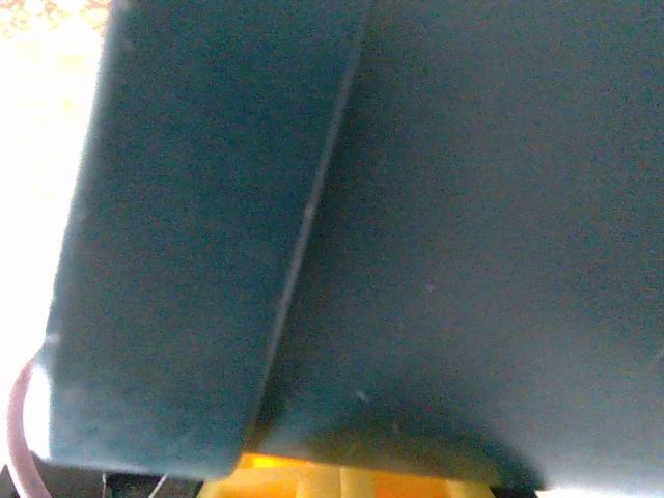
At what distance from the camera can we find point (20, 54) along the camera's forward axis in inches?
23.86

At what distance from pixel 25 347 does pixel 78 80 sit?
0.431 m

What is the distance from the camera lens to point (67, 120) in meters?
0.628

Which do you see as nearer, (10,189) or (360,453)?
(360,453)

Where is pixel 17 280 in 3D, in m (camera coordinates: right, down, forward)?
(-0.504, 0.051, 0.634)

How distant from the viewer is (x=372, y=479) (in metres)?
0.056

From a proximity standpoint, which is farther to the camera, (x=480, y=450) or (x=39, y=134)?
(x=39, y=134)

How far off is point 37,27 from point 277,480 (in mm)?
794

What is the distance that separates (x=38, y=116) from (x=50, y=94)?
1.50 inches

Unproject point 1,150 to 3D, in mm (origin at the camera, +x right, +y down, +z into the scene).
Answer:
(-512, -150, 615)

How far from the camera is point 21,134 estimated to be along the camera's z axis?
0.618m

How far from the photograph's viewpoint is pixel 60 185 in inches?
25.00

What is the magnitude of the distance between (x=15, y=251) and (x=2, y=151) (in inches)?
6.06

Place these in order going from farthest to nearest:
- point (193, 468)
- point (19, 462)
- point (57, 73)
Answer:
point (57, 73) > point (19, 462) > point (193, 468)

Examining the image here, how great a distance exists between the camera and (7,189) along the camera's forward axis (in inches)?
24.47

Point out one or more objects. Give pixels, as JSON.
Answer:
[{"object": "box", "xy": [415, 208]}]

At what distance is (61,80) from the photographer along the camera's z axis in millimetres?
620

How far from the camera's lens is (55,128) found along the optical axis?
626 millimetres
